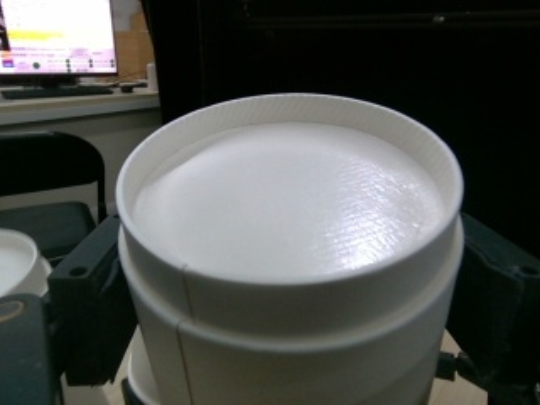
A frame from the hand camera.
**Depth of point (x=255, y=27) minus depth of point (x=80, y=314)?**
129.2 centimeters

**depth from camera for point (x=267, y=108)**
11.4 centimeters

**From the camera's point of view, which is nearer: point (x=405, y=340) or point (x=83, y=22)?**
Point (x=405, y=340)

**Work out how far point (x=444, y=297) is from the camera's viewpoint.**
6.7 centimeters

**Distance of point (x=264, y=250) from the lens?**
7.2 centimeters

